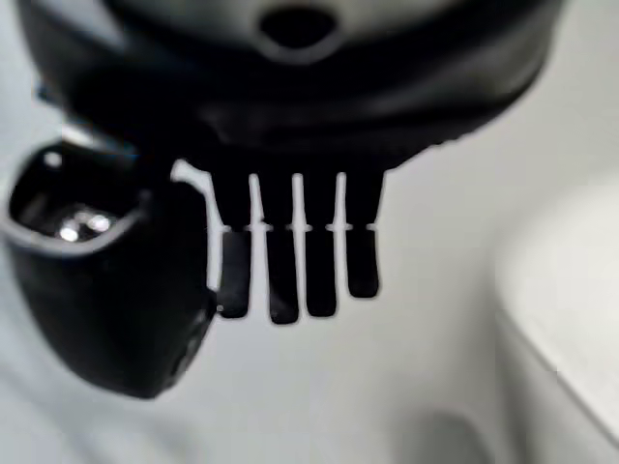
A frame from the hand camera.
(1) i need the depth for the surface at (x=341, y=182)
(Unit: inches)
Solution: ~5.0 inches.
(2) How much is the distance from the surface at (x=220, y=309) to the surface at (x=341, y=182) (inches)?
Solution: ~2.9 inches.
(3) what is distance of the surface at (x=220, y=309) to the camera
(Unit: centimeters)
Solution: ~10.4 centimeters.
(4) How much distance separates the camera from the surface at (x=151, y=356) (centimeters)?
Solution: ~7.0 centimeters.
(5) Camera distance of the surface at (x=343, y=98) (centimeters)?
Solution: ~5.1 centimeters.
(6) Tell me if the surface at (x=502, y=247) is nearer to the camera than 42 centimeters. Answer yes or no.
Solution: Yes.
